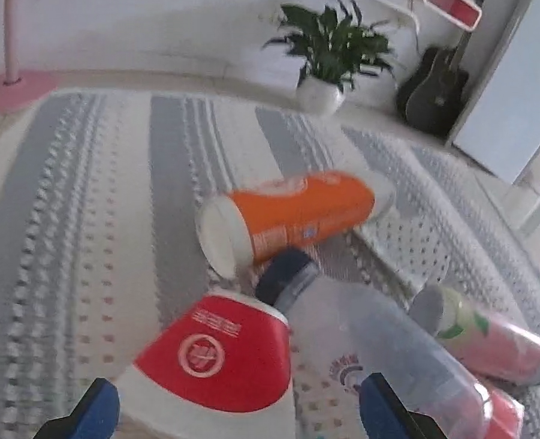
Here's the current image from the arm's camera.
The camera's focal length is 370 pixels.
The spot at pixel (93, 352) lies at roughly 165 millimetres from the camera.
Comparing the spot at pixel (192, 361) and the spot at pixel (117, 98), the more distant object is the spot at pixel (117, 98).
The spot at pixel (40, 247) lies at roughly 200 millimetres from the camera.
The spot at pixel (171, 33) lies at a distance from the spot at pixel (93, 352) of about 1500 millimetres.
